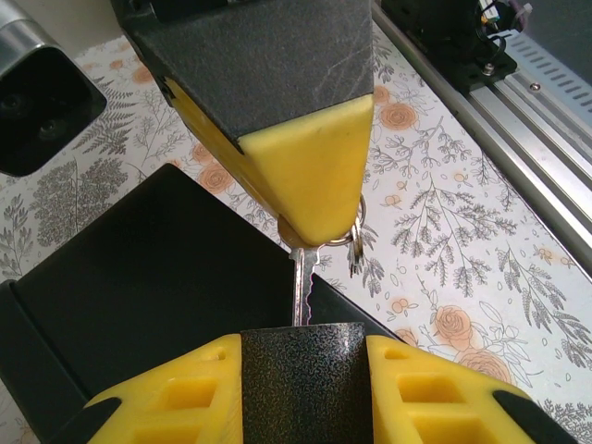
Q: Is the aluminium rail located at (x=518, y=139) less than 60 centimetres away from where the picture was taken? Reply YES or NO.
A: YES
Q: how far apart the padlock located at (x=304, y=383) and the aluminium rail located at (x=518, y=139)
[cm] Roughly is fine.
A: 36 centimetres
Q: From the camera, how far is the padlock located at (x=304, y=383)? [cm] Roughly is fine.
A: 8 centimetres
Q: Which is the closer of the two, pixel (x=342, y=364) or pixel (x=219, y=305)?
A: pixel (x=342, y=364)
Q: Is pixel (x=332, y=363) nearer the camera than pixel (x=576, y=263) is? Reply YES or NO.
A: YES
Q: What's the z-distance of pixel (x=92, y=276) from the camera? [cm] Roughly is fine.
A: 12 centimetres
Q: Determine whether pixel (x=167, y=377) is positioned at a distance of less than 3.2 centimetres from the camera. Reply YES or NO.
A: NO
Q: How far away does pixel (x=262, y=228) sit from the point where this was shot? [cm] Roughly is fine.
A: 33 centimetres
